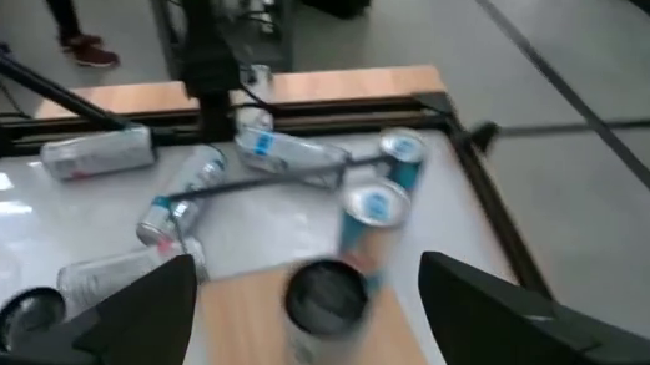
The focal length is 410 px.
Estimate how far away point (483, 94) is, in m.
2.012
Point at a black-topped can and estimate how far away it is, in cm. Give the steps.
Location: (327, 299)
Opposite edges: (286, 333), (363, 333)
Span in pixels = 363 − 286 = 77 px
Actual span ≈ 4.8 cm
Depth = focal length × actual span / span in pixels = 410 × 4.8 / 77 = 25.6 cm
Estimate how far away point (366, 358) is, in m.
0.375
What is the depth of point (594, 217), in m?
1.493
